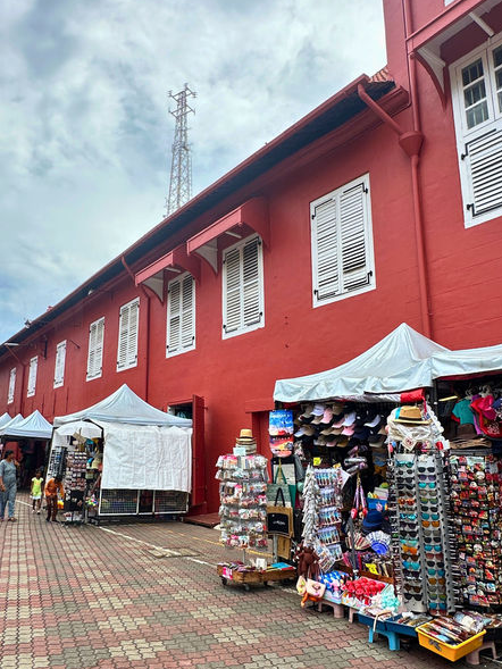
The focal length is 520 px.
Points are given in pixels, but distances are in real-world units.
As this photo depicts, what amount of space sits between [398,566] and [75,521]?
873 cm

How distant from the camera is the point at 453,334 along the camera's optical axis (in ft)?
22.7

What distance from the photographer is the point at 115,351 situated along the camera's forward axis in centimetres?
1646

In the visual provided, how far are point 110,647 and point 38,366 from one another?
68.1 ft

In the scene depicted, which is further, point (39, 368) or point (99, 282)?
point (39, 368)

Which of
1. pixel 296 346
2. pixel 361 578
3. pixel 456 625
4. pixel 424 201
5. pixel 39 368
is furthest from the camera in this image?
pixel 39 368

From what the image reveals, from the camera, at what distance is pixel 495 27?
6975mm

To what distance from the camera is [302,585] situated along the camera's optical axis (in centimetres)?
548

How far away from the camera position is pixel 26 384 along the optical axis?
2420 centimetres

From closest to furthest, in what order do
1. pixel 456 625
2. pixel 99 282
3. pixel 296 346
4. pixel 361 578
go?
pixel 456 625 < pixel 361 578 < pixel 296 346 < pixel 99 282

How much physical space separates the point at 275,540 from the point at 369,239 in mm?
4832

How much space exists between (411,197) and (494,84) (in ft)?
5.55

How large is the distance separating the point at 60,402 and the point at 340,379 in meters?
16.3

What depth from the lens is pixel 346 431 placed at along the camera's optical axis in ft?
19.9

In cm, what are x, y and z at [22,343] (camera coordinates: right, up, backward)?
(-1093, -44, -2436)

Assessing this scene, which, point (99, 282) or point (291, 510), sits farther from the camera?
point (99, 282)

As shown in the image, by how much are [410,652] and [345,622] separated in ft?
2.70

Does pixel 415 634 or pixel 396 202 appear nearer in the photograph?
pixel 415 634

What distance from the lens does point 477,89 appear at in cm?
721

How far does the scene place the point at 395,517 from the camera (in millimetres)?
4711

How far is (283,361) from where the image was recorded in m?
9.72

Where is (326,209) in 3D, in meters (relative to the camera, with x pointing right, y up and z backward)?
(1.34, 2.22, -9.33)

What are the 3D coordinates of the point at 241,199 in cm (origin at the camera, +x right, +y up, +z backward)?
(-22, 291, -1126)
